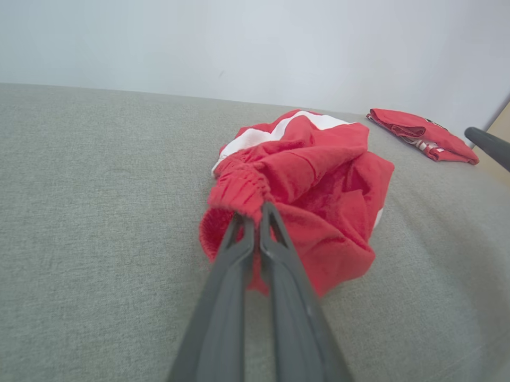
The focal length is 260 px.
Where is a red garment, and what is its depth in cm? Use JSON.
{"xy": [442, 146], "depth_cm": 47.4}
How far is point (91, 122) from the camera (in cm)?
28.8
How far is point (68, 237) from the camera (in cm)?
17.9
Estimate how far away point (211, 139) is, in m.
0.312
